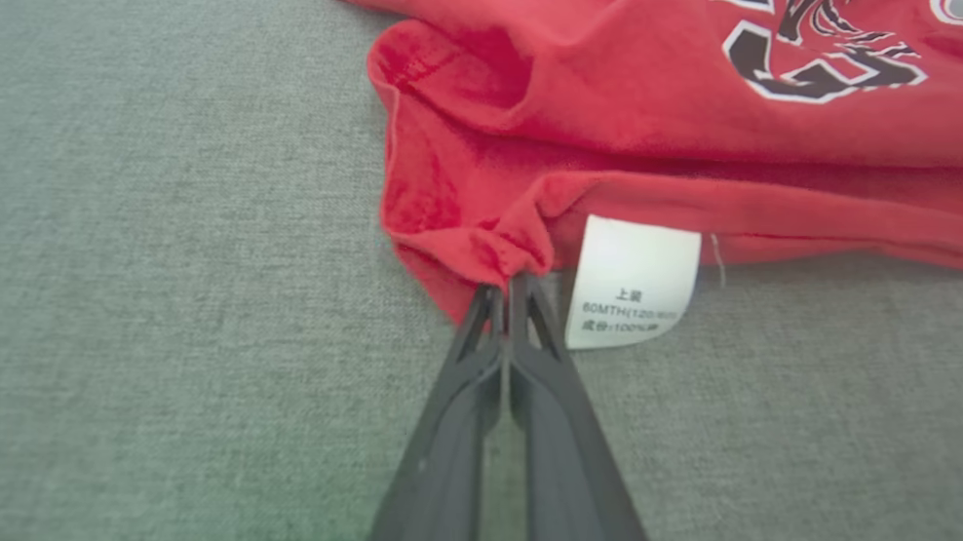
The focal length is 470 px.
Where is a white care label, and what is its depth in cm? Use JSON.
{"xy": [632, 279], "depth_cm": 11.2}
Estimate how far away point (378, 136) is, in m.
0.151
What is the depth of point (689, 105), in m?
0.128
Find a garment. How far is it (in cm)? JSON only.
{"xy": [655, 99], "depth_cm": 12.9}
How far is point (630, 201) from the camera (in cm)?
11.5
